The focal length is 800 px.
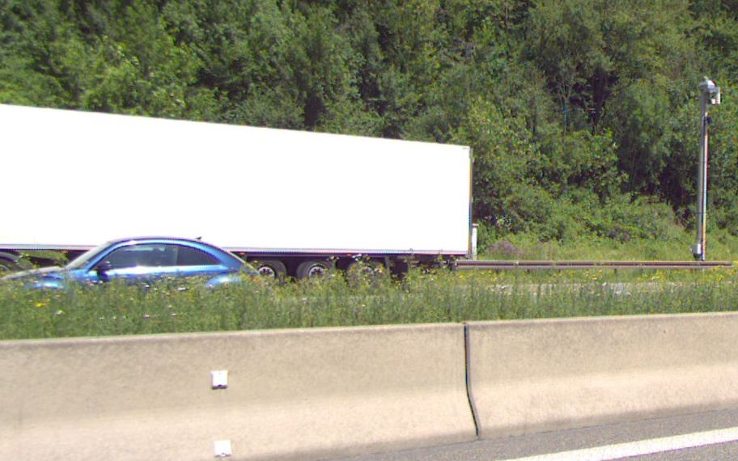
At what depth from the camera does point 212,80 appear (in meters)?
36.4

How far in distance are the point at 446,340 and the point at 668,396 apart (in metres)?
2.14

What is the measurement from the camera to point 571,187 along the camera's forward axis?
1587 inches

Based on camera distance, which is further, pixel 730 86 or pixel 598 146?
pixel 730 86

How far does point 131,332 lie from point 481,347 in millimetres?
2451

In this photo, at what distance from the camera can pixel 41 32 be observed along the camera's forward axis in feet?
114

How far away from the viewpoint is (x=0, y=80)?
3347 cm

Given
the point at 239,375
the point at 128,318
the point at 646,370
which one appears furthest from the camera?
the point at 646,370

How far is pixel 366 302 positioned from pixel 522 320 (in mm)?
1280

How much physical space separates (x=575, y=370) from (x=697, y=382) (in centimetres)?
131

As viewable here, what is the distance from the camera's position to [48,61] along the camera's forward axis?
34328 mm

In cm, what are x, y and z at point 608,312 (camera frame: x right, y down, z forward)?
(208, 69, 668)

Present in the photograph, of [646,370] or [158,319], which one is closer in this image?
[158,319]

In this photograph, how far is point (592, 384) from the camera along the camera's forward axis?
251 inches

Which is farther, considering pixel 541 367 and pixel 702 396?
pixel 702 396

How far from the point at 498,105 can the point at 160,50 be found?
16897 mm

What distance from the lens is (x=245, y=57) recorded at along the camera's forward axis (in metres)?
36.9

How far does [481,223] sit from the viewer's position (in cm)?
2256

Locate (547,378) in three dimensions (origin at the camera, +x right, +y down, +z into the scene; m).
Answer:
(1.42, 1.14, 6.21)

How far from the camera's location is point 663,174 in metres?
45.8

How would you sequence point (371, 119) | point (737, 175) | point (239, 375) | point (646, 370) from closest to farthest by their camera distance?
1. point (239, 375)
2. point (646, 370)
3. point (371, 119)
4. point (737, 175)

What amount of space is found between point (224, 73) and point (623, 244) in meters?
19.0

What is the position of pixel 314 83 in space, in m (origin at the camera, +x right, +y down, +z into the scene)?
(-2.22, -6.07, 35.18)
